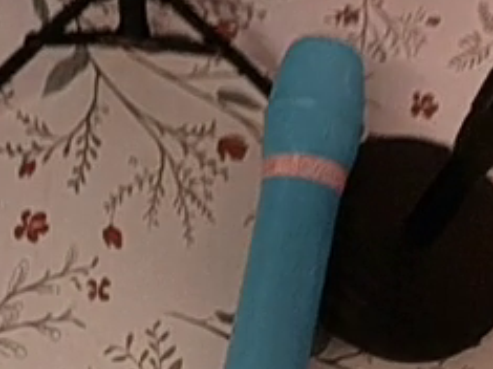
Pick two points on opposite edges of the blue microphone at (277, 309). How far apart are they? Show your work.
Physical size ≈ 3.2 cm
Edges: (239, 303), (317, 317)
Size in pixels = √((317 - 239)² + (317 - 303)²) = 79 px
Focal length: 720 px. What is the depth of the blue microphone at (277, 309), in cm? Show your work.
Depth = focal length × physical size / size in pixels = 720 × 3.2 / 79 = 29.2 cm
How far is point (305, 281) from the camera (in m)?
0.280
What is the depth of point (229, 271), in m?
0.323
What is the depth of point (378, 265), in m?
0.308
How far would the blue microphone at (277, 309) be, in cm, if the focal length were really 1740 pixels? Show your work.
Depth = focal length × physical size / size in pixels = 1740 × 3.2 / 79 = 70.5 cm
